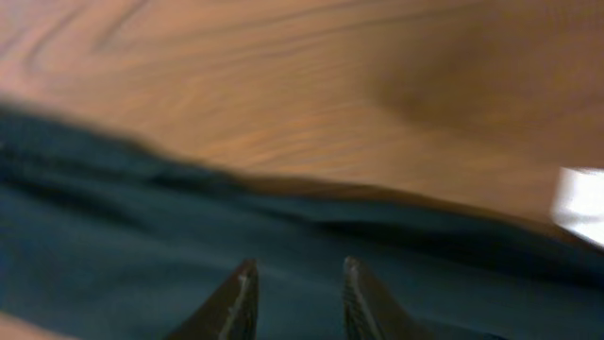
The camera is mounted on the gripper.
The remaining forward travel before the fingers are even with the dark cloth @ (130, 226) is 152 mm.
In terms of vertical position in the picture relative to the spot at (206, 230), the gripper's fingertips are further down.
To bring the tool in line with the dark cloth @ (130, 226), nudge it left.
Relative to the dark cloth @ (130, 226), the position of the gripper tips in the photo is lower.
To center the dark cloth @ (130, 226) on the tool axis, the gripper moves 151 mm left and 87 mm down.
